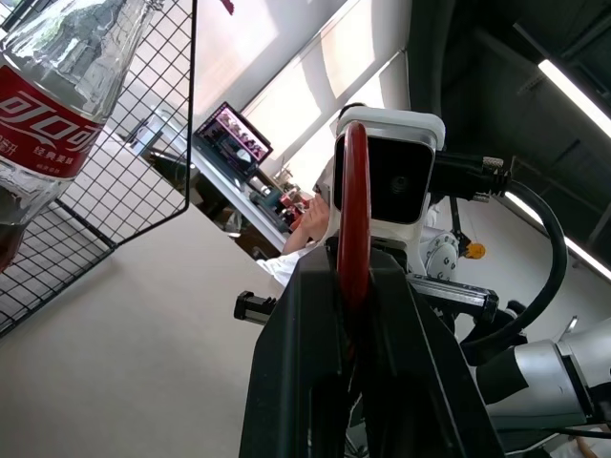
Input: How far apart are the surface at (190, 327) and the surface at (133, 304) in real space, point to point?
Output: 2.1 in
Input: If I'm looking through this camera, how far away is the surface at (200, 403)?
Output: 9.8 in
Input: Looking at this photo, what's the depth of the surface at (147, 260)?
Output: 13.4 in
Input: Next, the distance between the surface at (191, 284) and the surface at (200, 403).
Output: 5.6 in
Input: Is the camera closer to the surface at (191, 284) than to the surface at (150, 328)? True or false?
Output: false
